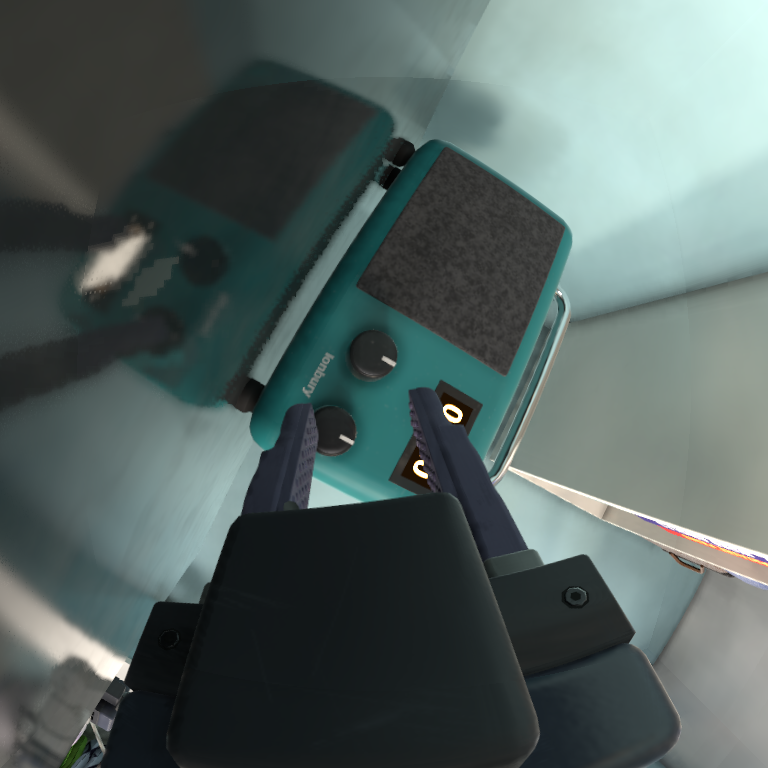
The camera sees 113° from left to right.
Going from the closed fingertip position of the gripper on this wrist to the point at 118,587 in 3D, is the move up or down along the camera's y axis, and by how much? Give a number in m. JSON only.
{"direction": "down", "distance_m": 0.077}

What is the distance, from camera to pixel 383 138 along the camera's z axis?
183 millimetres

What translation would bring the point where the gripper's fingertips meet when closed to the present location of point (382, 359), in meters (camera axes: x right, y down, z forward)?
(0.009, -0.026, 0.038)

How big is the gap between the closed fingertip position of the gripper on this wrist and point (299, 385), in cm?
6.0

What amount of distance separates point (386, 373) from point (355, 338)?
25 millimetres

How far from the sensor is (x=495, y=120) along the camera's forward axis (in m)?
0.37

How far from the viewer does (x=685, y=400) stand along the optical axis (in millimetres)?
369

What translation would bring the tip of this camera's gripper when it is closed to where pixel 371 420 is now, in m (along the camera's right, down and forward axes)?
(0.002, 0.008, 0.052)

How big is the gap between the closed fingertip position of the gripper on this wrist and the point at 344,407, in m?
0.05

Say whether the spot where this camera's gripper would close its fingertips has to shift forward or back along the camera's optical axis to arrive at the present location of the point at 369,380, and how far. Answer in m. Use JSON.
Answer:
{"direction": "forward", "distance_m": 0.046}

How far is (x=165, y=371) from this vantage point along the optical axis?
0.09 m

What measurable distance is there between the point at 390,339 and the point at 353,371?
2.6 cm

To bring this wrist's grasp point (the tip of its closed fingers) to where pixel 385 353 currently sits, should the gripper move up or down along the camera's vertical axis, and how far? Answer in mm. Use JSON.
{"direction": "up", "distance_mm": 29}

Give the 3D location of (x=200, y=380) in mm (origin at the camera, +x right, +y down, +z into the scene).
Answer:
(-66, -1, 130)

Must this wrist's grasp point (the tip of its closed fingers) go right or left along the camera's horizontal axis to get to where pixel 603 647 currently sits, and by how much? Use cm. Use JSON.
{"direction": "right", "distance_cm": 4.1}

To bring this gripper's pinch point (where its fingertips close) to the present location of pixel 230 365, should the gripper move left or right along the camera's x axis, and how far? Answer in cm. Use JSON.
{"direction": "left", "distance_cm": 5.8}

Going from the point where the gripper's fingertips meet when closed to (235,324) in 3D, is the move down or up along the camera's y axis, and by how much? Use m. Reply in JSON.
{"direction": "up", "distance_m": 0.035}

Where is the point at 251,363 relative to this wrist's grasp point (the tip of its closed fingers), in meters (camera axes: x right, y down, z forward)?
(-0.063, -0.024, 0.037)

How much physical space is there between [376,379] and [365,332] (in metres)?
0.03

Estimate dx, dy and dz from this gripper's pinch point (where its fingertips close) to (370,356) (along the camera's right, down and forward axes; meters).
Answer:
(0.002, -0.027, 0.038)
